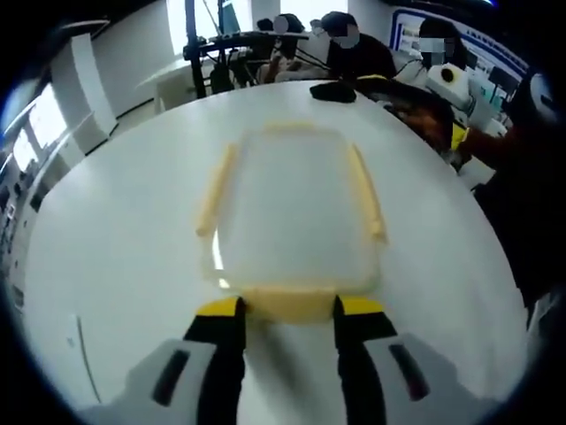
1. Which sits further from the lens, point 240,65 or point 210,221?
point 240,65
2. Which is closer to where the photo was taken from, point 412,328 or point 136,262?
point 412,328
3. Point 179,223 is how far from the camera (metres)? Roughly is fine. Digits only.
0.16
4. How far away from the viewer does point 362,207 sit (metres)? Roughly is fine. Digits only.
0.16
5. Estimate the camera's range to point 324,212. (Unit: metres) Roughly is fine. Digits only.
0.16
